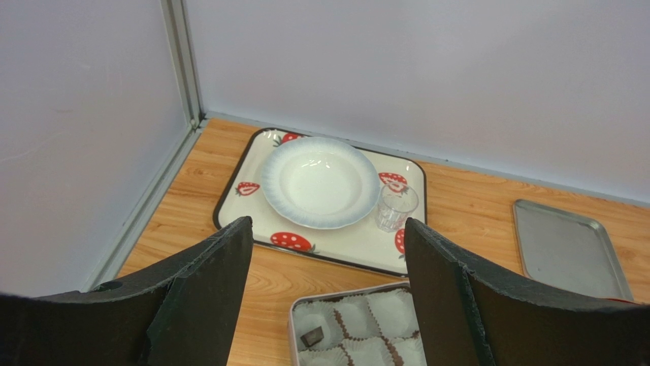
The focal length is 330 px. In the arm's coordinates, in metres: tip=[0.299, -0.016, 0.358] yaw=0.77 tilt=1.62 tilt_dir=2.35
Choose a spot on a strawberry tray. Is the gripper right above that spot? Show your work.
Strawberry tray: at (355, 245)
Going straight down, the gripper lands: below the image
Gap right in the image ≈ 0.094 m
Gap up in the image ≈ 0.210 m
Image right, in the arm's axes = (cos(yaw), sin(yaw)) = (cos(0.77), sin(0.77)) = (0.718, 0.696)
Image up, in the arm's axes = (-sin(yaw), cos(yaw)) = (-0.696, 0.718)
Move = gap right · image right + gap up · image up = 0.094 · (0.718, 0.696) + 0.210 · (-0.696, 0.718) = (-0.079, 0.216) m
New position = tip + move = (0.299, -0.016) + (-0.079, 0.216) = (0.220, 0.200) m
Distance to move = √((-0.079)² + 0.216²) = 0.230 m
Lined up (within 0.02 m)? 0.230 ≥ 0.02, so no
